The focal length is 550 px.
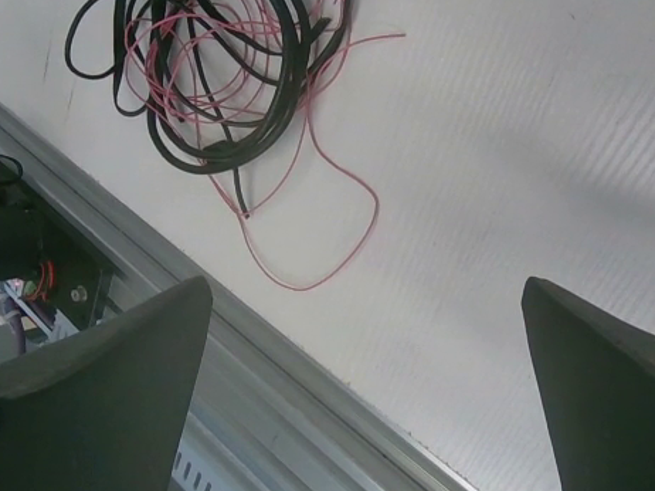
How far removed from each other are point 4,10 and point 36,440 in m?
0.528

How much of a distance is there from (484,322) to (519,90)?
4.40 inches

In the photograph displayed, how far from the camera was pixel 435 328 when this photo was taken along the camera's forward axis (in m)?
0.285

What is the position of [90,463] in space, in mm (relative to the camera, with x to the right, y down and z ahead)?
(-38, 35, 92)

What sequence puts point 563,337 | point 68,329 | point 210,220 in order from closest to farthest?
point 563,337, point 210,220, point 68,329

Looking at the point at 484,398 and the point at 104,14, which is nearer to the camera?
the point at 484,398

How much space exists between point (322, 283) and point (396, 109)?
0.108 meters

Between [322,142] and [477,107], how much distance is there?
92 millimetres

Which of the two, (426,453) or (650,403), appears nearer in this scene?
(650,403)

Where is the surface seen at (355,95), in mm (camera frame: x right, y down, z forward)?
(15, -80, 294)

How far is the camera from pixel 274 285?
34.7 cm

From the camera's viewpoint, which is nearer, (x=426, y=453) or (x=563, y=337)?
(x=563, y=337)

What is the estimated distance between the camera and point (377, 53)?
11.14 inches

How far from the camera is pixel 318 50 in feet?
0.997

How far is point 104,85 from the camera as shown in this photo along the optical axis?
1.379 feet

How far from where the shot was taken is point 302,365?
1.134 ft

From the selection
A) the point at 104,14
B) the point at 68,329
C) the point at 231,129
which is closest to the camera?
the point at 231,129

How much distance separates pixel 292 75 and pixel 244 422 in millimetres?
227

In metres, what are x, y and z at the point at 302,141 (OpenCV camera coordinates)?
(-0.014, -0.060, 0.319)

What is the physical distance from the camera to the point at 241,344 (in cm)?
37.4

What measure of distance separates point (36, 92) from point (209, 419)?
308 millimetres

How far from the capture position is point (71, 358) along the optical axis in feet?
0.309

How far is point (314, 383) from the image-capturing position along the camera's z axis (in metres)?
0.343
